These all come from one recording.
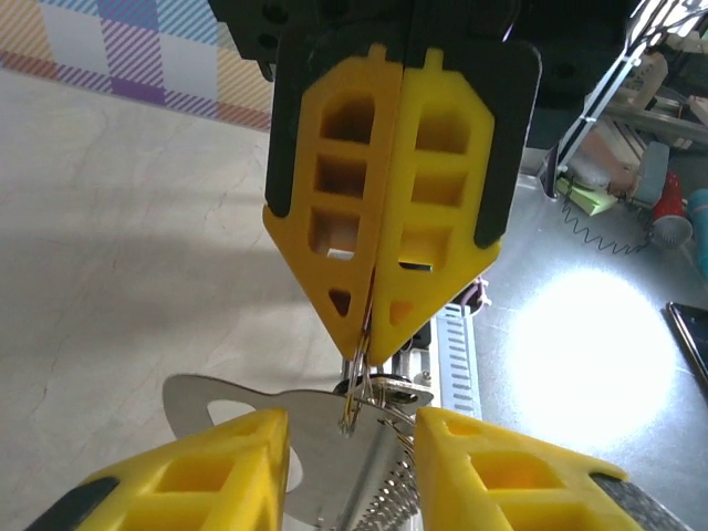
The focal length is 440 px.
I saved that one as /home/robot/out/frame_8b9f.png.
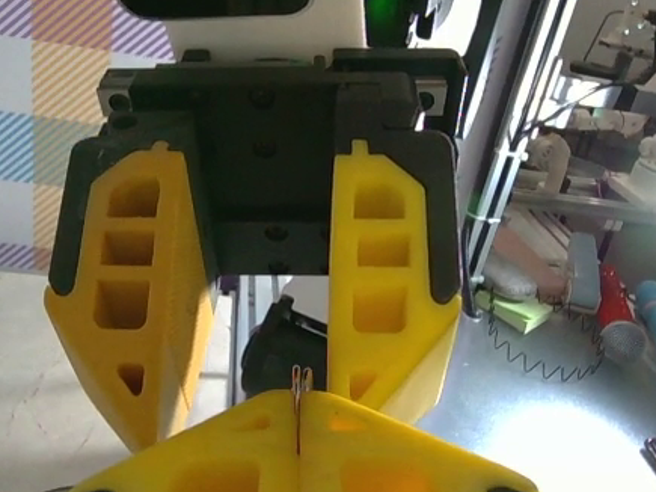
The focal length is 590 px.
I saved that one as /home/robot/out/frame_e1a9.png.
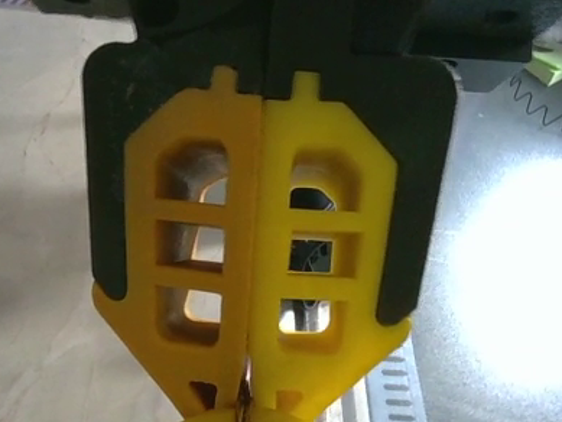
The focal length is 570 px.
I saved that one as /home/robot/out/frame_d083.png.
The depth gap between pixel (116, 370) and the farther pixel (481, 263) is 12.6 cm.
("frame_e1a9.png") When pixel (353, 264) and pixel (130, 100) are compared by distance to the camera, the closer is pixel (353, 264).
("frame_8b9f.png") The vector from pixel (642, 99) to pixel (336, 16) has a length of 124.0 cm.
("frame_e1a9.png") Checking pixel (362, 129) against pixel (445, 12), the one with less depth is pixel (362, 129).
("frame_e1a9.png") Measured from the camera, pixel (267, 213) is 16.6 cm away.
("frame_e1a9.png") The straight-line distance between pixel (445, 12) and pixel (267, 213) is 16.4 cm.
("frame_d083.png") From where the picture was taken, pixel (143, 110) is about 8.0 cm away.
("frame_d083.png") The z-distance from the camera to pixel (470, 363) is 43.2 cm.
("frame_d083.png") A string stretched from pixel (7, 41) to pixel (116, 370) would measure 38.1 cm.
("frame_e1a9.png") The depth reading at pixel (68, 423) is 50.1 cm.
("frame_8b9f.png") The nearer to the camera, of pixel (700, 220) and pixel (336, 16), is pixel (336, 16).
